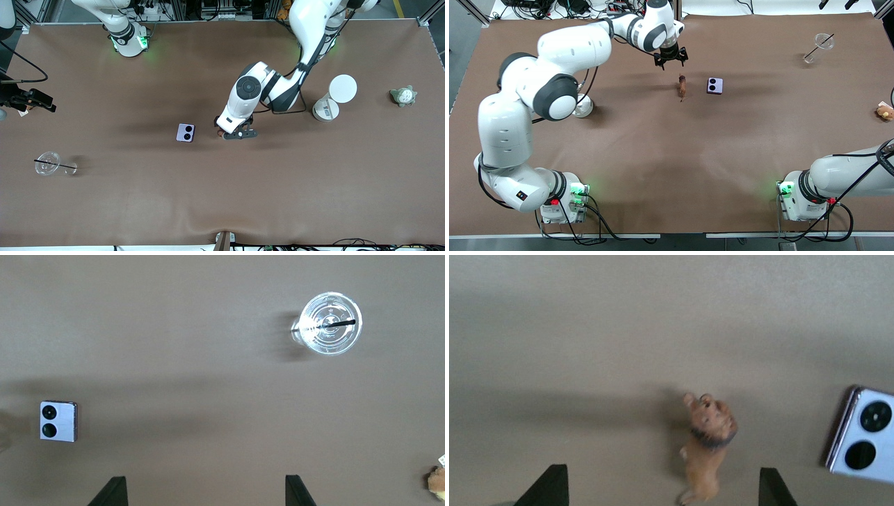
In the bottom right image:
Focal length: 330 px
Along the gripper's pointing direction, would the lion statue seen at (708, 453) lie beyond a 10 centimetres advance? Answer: no
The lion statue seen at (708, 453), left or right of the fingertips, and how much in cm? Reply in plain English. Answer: For the lion statue seen at (708, 453): 2.7 centimetres to the right.
